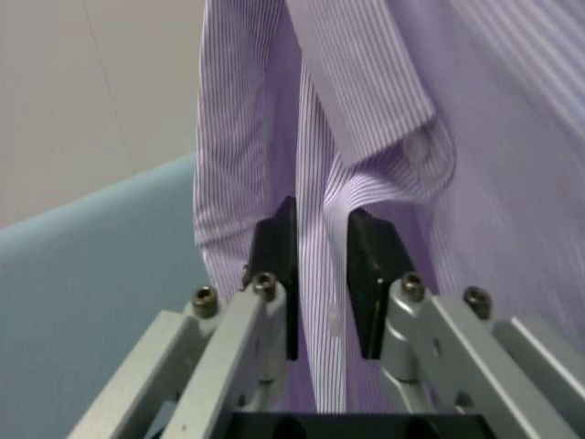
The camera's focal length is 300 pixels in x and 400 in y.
Operator: Estimate the camera's range to the point at (30, 101). A rough figure will do.
Robot: 539 mm.
Operator: I'd like to know the distance between the point at (83, 289) and the point at (130, 257). A rough figure will do.
Robot: 80 mm.
Operator: How far is it from the point at (104, 197) over to the point at (170, 258)? A rough figure will do.
Robot: 142 mm.
Operator: Please report the distance between the lens and the point at (170, 258). A rough figure will do.
Robot: 564 mm.
Operator: Camera distance of the point at (66, 208)? A rough figure will do.
Robot: 513 mm.
